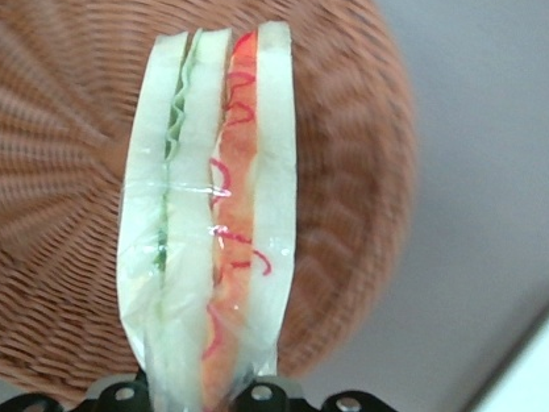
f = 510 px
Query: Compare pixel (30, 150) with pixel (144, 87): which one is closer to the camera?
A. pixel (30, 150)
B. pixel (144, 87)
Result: B
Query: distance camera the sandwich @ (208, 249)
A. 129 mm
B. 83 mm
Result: A
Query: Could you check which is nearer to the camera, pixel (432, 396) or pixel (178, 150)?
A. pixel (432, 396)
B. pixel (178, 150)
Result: B
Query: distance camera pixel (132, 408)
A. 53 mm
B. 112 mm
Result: B
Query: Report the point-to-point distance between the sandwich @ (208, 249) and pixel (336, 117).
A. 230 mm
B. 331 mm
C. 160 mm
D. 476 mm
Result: C
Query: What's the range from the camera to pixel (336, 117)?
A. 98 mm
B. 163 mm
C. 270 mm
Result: C
